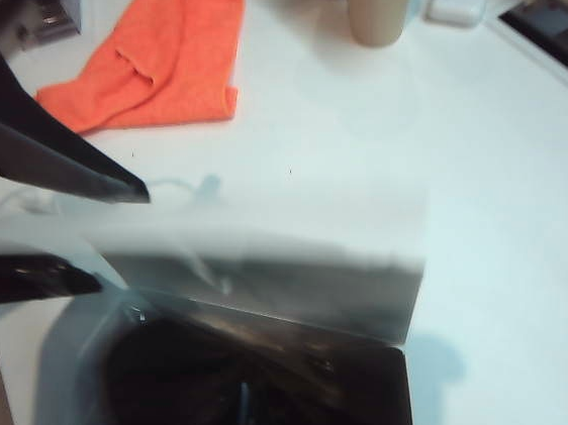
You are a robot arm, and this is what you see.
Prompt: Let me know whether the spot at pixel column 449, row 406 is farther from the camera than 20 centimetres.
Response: Yep

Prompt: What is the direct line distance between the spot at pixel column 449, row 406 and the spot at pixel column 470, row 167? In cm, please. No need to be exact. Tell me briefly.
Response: 20 centimetres

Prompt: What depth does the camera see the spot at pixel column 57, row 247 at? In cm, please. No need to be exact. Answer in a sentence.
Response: Its depth is about 42 centimetres.

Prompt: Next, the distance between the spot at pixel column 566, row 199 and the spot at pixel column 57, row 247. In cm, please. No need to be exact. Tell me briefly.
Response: Roughly 44 centimetres.

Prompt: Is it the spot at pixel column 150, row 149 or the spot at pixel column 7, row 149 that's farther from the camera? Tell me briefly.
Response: Looks like the spot at pixel column 150, row 149.

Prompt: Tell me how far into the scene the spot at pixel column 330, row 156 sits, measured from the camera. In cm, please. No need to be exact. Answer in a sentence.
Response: Its depth is about 42 centimetres.

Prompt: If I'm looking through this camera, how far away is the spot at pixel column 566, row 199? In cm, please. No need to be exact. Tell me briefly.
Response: 37 centimetres or so.

